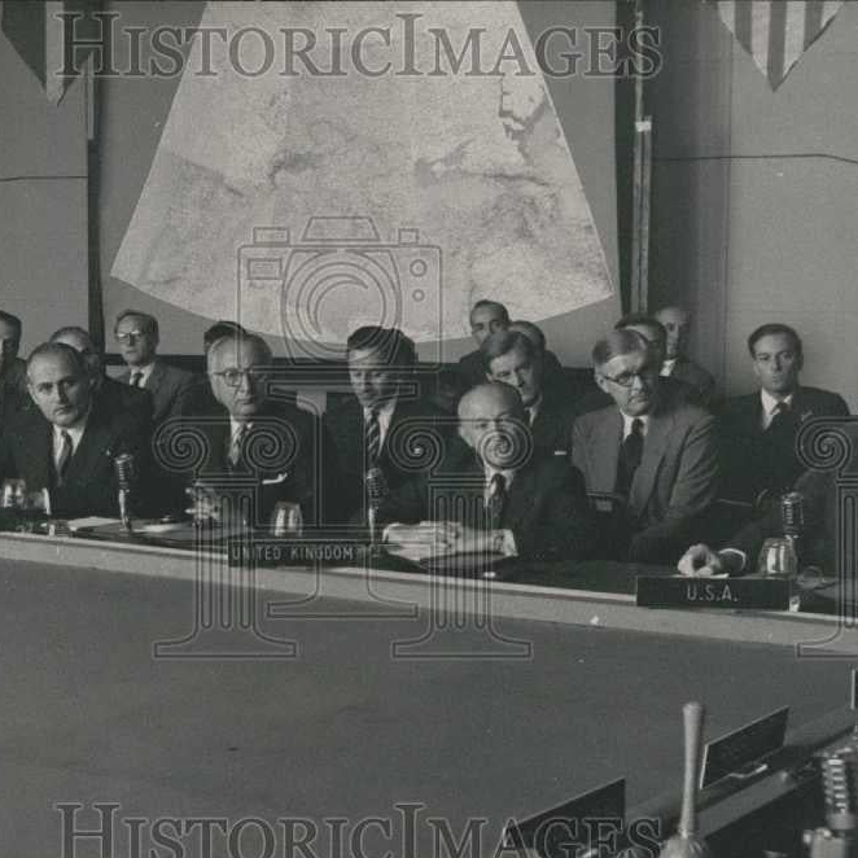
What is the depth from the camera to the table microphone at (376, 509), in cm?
387.3
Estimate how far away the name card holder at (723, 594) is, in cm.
296.7
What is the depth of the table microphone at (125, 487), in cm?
399.2
